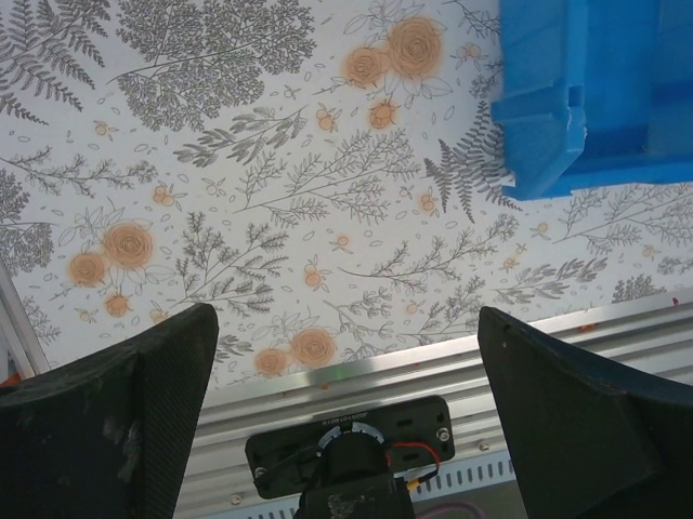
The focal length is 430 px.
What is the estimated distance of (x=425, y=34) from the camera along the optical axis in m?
0.328

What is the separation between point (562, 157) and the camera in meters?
0.253

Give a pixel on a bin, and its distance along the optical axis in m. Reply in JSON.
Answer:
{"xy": [596, 97], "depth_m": 0.347}

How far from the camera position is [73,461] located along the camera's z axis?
0.068m

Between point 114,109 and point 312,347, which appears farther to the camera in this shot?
point 312,347

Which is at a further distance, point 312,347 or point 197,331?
point 312,347

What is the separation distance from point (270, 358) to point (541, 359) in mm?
315

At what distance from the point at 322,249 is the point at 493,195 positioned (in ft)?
0.507

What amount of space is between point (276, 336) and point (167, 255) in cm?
11.8

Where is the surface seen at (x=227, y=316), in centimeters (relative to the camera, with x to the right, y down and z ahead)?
(-10.1, 5.0, 37.7)

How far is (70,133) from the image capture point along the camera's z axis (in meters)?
0.328

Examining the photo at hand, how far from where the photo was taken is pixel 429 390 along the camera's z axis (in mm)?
412

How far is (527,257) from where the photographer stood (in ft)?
1.253

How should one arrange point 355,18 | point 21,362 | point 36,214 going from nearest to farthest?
point 355,18
point 36,214
point 21,362

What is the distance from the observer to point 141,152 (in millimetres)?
336

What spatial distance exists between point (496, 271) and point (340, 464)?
0.724 feet

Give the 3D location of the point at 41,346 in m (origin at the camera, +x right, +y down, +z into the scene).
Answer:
(-0.266, 0.077, 0.372)

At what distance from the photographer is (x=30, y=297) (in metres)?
0.360
